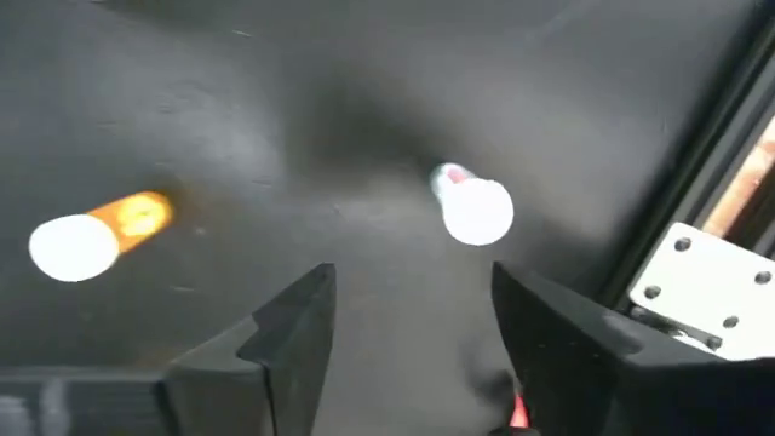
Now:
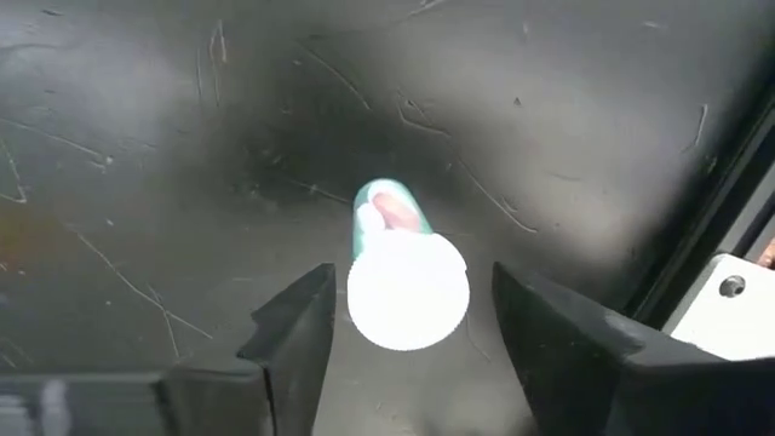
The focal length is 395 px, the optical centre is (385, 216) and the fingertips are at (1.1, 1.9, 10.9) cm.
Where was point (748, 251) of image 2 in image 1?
[695, 220]
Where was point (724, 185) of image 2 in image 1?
[681, 176]
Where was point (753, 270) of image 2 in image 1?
[699, 235]
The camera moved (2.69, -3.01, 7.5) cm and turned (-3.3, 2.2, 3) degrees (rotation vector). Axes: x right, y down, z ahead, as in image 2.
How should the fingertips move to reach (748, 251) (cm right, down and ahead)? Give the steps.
In image 1: (695, 220)
Lens distortion: small
Without the rotation = (695, 220) rotated by (3.3, -2.2, -3) degrees = (671, 182)
Parallax in x = 671 − 748 = -77 px
Pixels from centre = 671 − 385 = 286 px
Depth = (focal length × move right − pixels from centre × move ahead) / parallax = (395 × 2.69 − 286 × 7.5) / (-77) = (1062.55 − 2145) / (-77) = -1082.45 / (-77) = 14.1 cm
Right of the camera ≈ 13.2 cm
Down from the camera ≈ 1.3 cm
Offset = (right, down, depth) − fingertips = (13.2, 1.3, 14.1) − (1.1, 1.9, 10.9) = (12.1, -0.6, 3.2) cm
Between the fingers? no
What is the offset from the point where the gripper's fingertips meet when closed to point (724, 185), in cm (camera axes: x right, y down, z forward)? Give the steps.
In image 1: (681, 176)
Lens distortion: small
Without the rotation = (681, 176) rotated by (3.3, -2.2, -3) degrees = (657, 139)
Parallax in x = 657 − 724 = -67 px
Pixels from centre = 657 − 385 = 272 px
Depth = (focal length × move right − pixels from centre × move ahead) / parallax = (395 × 2.69 − 272 × 7.5) / (-67) = (1062.55 − 2040) / (-67) = -977.45 / (-67) = 14.6 cm
Right of the camera ≈ 12.8 cm
Down from the camera ≈ -1.1 cm
Offset = (right, down, depth) − fingertips = (12.8, -1.1, 14.6) − (1.1, 1.9, 10.9) = (11.7, -3.0, 3.7) cm
Between the fingers? no
